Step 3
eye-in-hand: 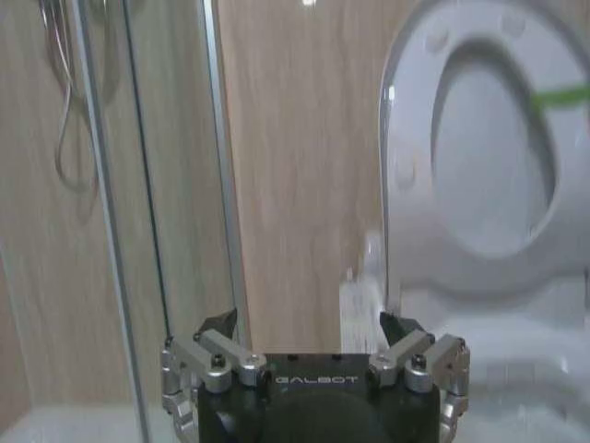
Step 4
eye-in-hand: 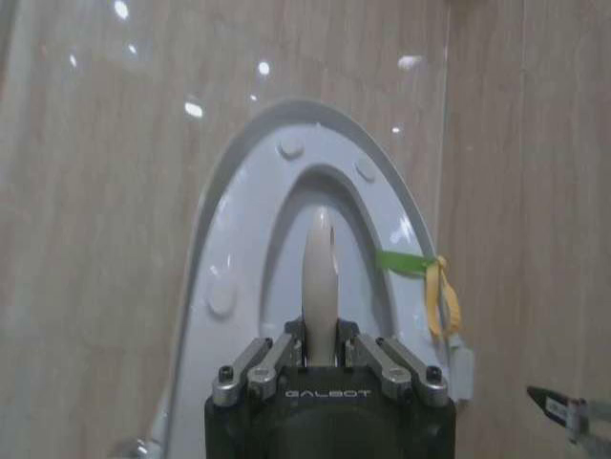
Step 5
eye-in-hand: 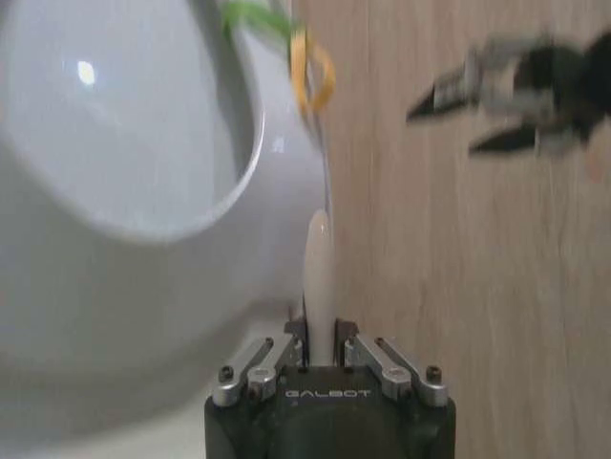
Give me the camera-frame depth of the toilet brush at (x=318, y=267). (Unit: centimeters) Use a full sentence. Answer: The distance between the lens and the toilet brush at (x=318, y=267) is 18.7 cm.
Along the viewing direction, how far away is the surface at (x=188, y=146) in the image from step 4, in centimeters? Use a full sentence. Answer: Along the camera's viewing axis, the surface at (x=188, y=146) in the image from step 4 is 69.7 cm out.
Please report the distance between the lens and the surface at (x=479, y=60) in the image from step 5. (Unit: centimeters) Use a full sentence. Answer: From where the picture was taken, the surface at (x=479, y=60) in the image from step 5 is about 21.9 cm away.
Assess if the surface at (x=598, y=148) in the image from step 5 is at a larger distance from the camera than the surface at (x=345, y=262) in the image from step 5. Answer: No.
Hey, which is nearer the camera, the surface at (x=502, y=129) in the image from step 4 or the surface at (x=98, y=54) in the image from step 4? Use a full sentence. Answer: Measured from the camera, the closer of the surface at (x=502, y=129) in the image from step 4 and the surface at (x=98, y=54) in the image from step 4 is the surface at (x=98, y=54) in the image from step 4.
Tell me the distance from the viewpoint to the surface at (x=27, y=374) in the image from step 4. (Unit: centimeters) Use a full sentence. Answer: Relative to the camera, the surface at (x=27, y=374) in the image from step 4 sits at a depth of 54.9 cm.
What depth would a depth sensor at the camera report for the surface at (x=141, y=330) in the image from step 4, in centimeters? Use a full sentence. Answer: Along the camera's viewing axis, the surface at (x=141, y=330) in the image from step 4 is 62.3 cm out.
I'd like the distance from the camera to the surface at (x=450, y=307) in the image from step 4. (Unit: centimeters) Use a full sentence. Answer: The distance between the lens and the surface at (x=450, y=307) in the image from step 4 is 42.5 cm.
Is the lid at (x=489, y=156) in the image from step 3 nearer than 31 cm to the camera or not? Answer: No.
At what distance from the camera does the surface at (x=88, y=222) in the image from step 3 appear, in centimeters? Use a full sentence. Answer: The surface at (x=88, y=222) in the image from step 3 is at a depth of 94.4 cm.
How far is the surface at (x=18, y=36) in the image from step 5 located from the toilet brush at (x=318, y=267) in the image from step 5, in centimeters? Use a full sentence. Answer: A string stretched from the surface at (x=18, y=36) in the image from step 5 to the toilet brush at (x=318, y=267) in the image from step 5 would measure 26.3 cm.
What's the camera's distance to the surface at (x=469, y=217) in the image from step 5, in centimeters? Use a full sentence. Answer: The surface at (x=469, y=217) in the image from step 5 appears at a camera distance of 55.6 cm.
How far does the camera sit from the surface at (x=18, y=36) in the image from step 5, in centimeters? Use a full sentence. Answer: The surface at (x=18, y=36) in the image from step 5 appears at a camera distance of 23.4 cm.
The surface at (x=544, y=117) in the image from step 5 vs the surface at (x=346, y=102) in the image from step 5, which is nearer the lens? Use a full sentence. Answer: Looking at the surface at (x=544, y=117) in the image from step 5 and the surface at (x=346, y=102) in the image from step 5, what sits nearer the lens is the surface at (x=544, y=117) in the image from step 5.
